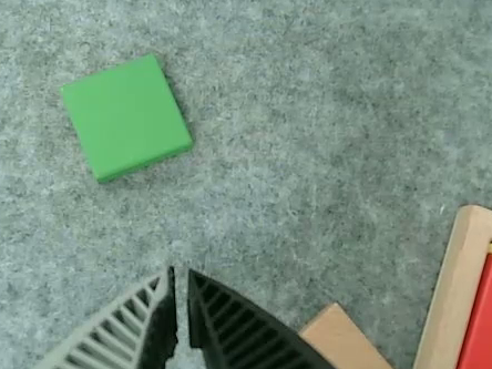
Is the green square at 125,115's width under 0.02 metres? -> no
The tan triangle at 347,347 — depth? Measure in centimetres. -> 16.7 centimetres
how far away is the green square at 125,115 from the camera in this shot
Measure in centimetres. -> 17.2 centimetres
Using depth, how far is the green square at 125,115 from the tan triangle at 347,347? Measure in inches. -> 4.2 inches
